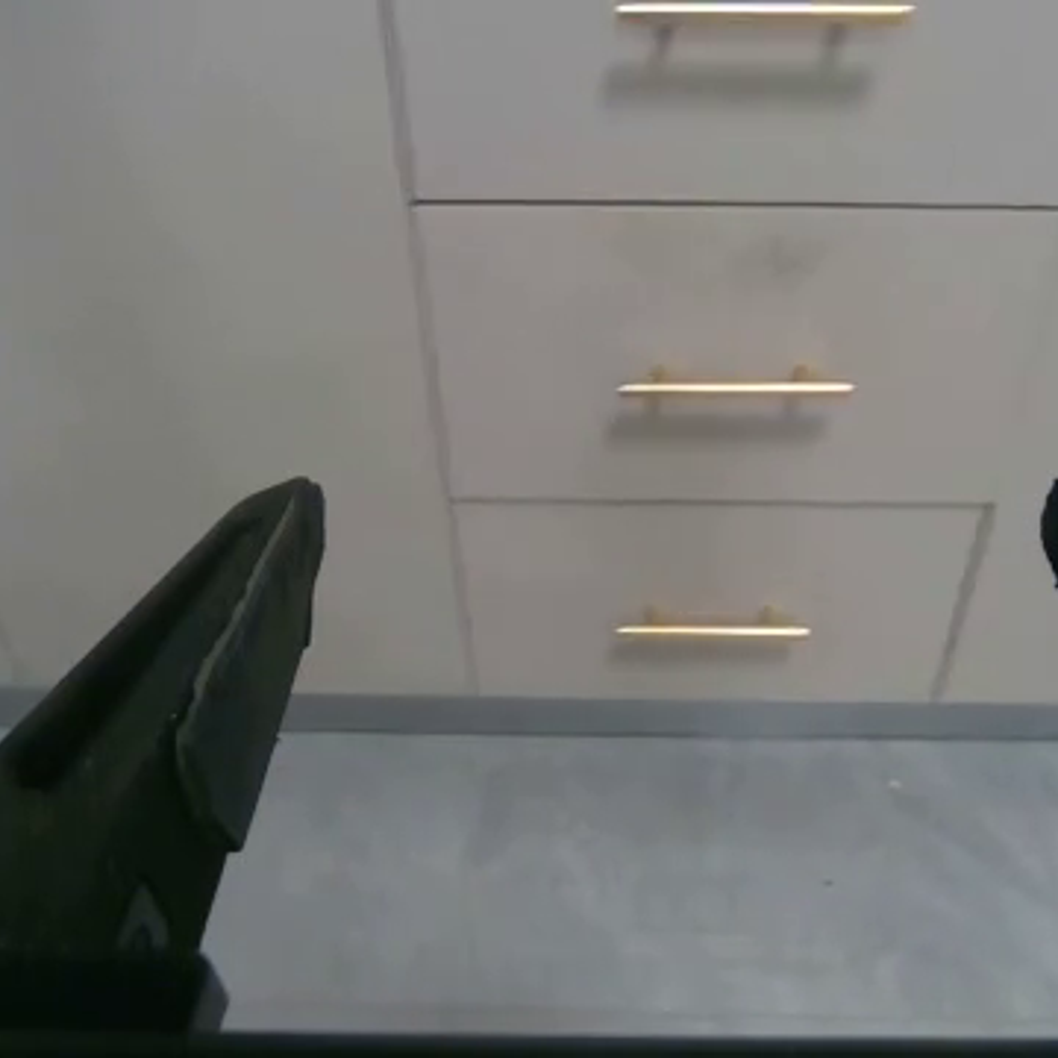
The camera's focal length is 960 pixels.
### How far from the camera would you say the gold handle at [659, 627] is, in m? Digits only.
0.747

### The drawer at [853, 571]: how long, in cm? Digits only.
37.5

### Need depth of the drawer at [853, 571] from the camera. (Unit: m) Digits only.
0.719

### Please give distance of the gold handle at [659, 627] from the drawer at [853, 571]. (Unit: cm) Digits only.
15.3

